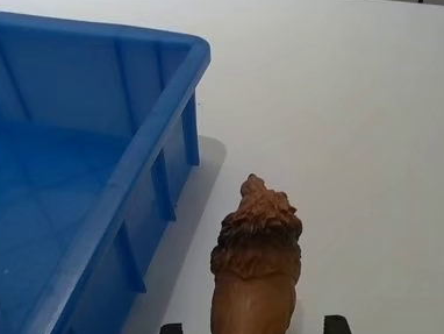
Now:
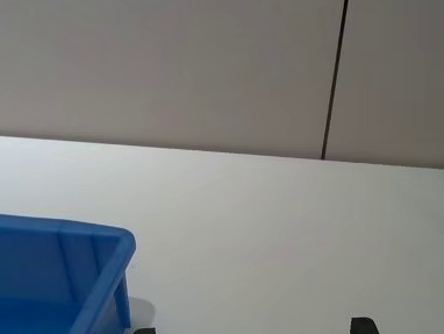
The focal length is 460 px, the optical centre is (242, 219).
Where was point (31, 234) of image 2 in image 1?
[84, 40]
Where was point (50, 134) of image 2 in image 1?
out of view
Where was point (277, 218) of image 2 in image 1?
[368, 62]
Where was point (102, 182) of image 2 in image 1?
[161, 17]
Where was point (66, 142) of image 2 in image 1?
out of view
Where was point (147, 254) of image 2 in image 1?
[214, 93]
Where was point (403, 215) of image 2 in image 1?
out of view
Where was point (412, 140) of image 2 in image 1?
out of view
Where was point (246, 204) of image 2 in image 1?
[331, 46]
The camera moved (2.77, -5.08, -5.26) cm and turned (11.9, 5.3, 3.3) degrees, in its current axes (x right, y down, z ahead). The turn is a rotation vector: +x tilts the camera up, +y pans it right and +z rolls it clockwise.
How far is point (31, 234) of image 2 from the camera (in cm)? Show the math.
In image 1: (84, 40)
Lens distortion: small
Without the rotation = (84, 40) rotated by (-11.9, -5.3, -3.3) degrees = (38, 149)
Shift in y = 149 - 234 = -85 px
Pixels from centre = 149 - 219 = -70 px
Depth = (focal length * move down - pixels from centre * move ahead) / shift = (460 * (-5.08) - (-70) * (-5.26)) / (-85) = (-2336.8 - 368.2) / (-85) = -2705 / (-85) = 31.8 cm
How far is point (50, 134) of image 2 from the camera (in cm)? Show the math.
In image 1: out of view, so can't triangulate
Estimated depth ≈ 58.0 cm
